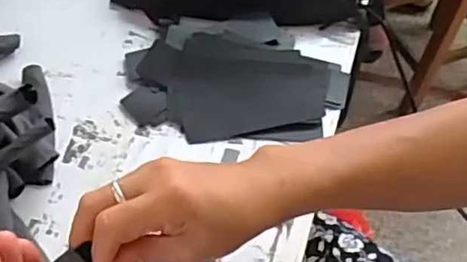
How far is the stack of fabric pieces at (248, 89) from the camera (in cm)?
66.7
